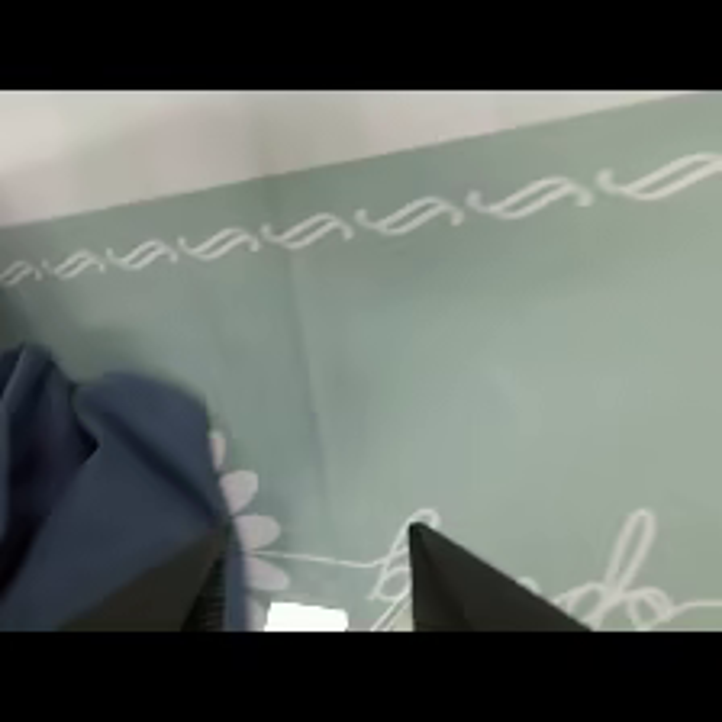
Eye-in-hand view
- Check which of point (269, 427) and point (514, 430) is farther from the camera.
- Point (269, 427)
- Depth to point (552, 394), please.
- 9 inches
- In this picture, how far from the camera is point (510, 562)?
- 10 inches
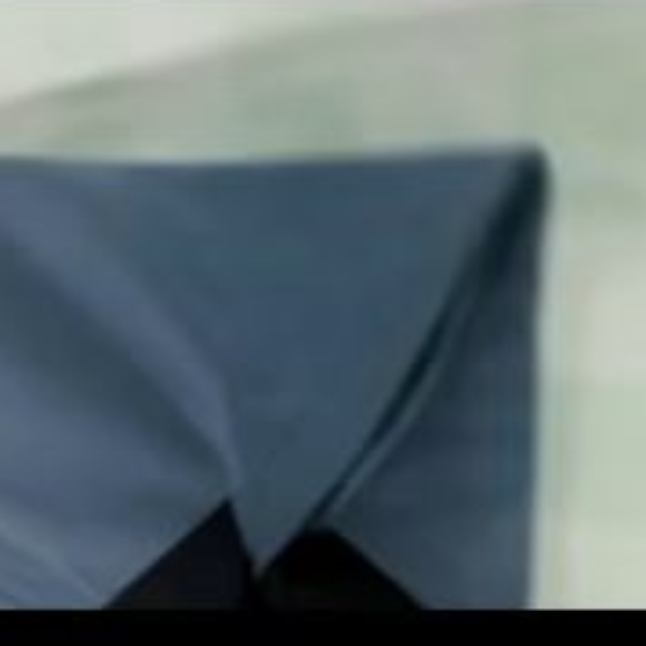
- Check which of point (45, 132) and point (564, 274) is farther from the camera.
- Point (45, 132)
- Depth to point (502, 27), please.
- 8 inches
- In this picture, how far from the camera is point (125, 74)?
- 10 inches
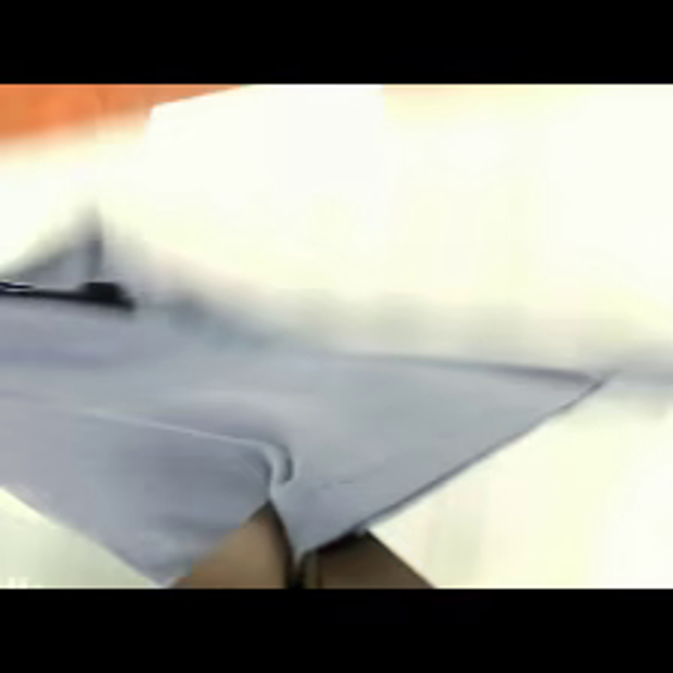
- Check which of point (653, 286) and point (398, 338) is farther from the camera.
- Point (398, 338)
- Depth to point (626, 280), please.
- 19 inches
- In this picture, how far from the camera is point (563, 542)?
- 19 inches
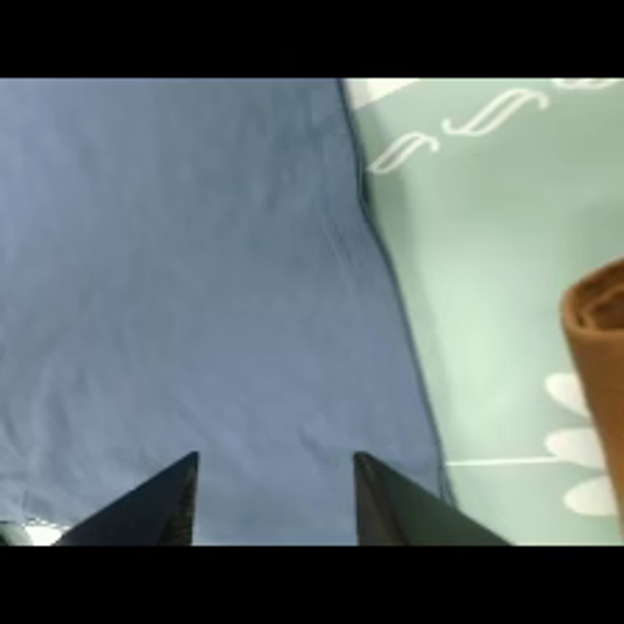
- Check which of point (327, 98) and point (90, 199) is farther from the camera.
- Point (90, 199)
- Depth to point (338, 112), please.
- 9 inches
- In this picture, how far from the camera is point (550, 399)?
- 9 inches
